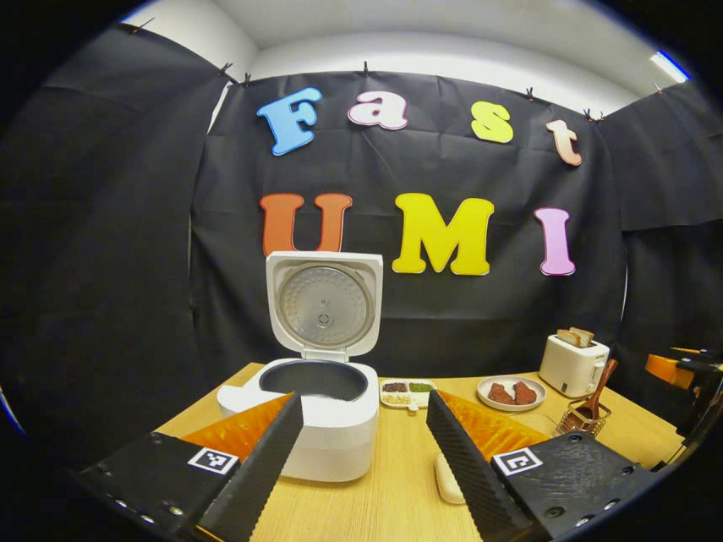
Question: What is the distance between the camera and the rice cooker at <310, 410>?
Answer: Around 30.8 centimetres.

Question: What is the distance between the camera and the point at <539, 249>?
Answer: Around 82.7 centimetres.

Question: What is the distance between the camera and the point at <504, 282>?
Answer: Around 85.4 centimetres.

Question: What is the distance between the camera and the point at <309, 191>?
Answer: Around 88.2 centimetres.

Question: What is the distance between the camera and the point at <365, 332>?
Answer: Around 56.1 centimetres.

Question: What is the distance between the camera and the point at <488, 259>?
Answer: Around 86.8 centimetres.

